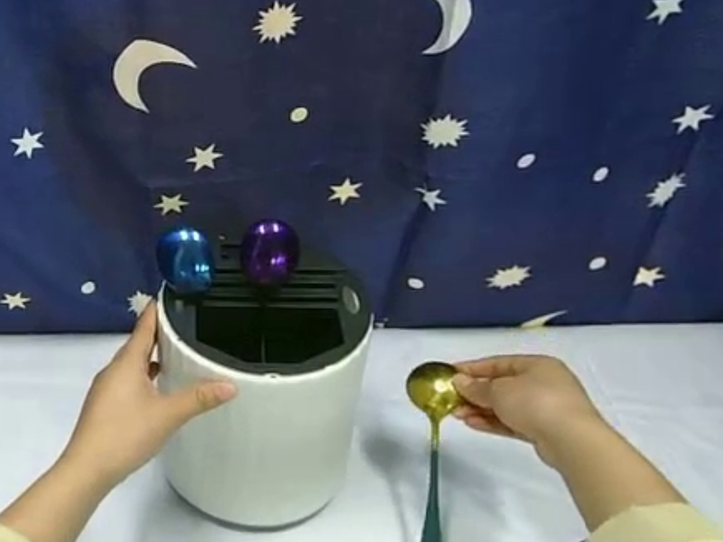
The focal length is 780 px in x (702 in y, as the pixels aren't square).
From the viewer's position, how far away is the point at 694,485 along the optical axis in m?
0.748

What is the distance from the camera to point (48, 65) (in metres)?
0.531

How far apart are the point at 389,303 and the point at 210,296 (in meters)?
0.288

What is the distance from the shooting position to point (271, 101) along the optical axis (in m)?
0.596

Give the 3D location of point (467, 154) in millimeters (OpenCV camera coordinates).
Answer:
(77, -99, 652)

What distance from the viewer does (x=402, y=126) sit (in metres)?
0.631

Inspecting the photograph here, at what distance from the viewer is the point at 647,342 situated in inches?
34.58

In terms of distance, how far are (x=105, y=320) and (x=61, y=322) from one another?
45 millimetres

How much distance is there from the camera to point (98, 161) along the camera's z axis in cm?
59.8

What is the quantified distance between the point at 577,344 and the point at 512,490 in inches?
7.34

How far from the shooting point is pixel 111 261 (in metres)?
0.690

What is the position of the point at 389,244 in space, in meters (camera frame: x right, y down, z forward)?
(0.023, -0.027, 0.743)

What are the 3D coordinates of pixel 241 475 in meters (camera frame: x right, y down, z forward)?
(-0.086, 0.167, 0.595)

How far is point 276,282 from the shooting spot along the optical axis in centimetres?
55.4

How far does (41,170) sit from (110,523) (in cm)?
32.5

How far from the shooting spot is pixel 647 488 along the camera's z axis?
515 mm
